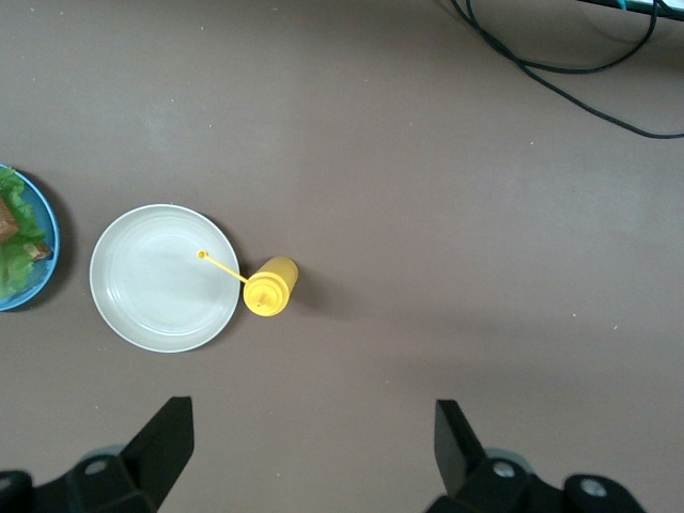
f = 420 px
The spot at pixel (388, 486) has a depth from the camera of 613 millimetres.
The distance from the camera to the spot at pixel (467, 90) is 548 millimetres.
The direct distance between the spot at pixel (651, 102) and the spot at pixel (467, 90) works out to 253 millimetres.
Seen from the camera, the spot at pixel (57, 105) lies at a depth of 540 millimetres.
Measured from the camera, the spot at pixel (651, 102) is 556 millimetres away.
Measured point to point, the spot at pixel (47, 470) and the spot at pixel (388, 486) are 500 millimetres apart.
